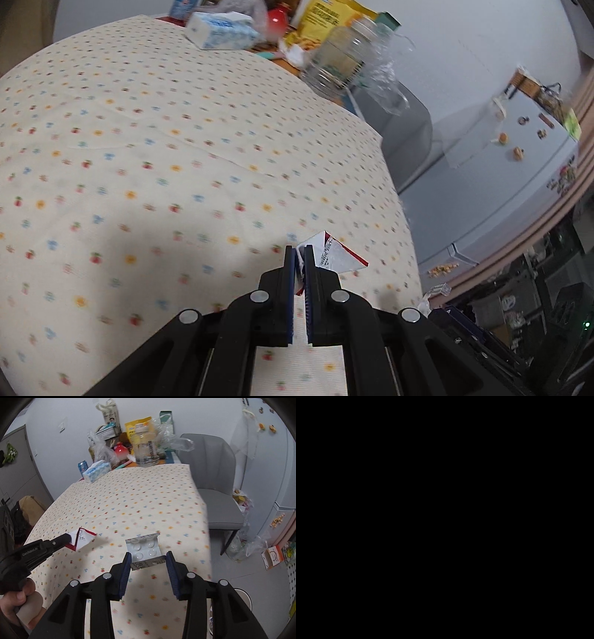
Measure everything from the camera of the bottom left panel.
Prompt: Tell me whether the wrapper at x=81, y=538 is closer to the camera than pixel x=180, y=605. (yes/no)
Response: No.

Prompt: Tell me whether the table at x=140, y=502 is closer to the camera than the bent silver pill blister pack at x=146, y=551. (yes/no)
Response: No.

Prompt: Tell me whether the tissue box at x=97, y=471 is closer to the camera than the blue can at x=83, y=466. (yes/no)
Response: Yes.

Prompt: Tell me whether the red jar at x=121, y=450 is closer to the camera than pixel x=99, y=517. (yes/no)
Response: No.

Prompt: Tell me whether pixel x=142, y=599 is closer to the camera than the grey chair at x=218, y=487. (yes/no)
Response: Yes.

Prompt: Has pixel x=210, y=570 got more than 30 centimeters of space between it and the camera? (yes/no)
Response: No.

